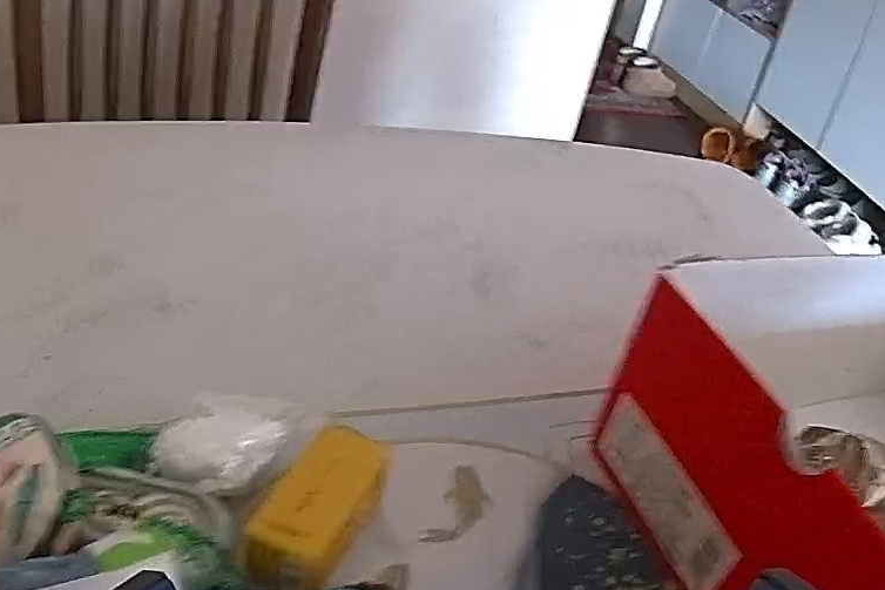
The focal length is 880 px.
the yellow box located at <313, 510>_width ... 3.7 cm.
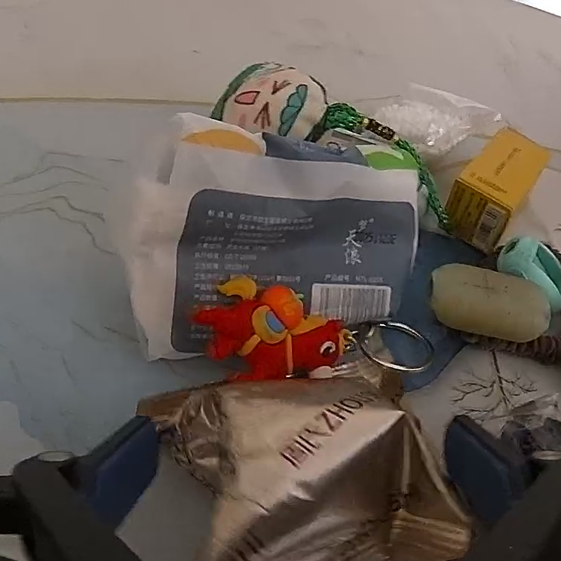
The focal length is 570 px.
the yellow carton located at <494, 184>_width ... 3.1 cm.
